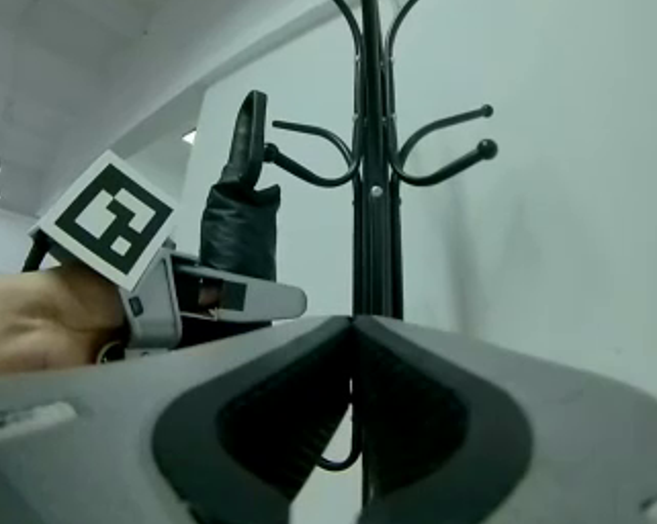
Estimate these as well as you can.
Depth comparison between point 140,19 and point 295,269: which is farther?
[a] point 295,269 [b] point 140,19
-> b
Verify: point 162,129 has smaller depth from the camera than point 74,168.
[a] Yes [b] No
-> a
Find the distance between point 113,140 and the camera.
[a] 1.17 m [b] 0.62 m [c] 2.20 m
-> c
